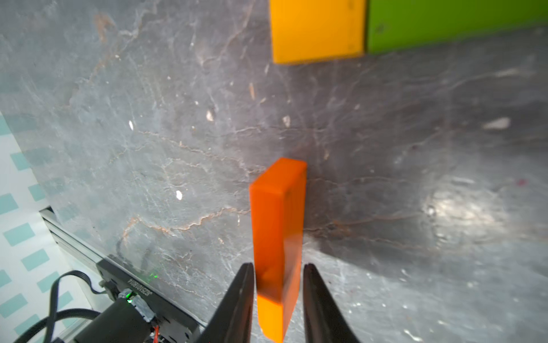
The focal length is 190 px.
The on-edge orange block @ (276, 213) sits 0.041 m from the gripper's fingertips.
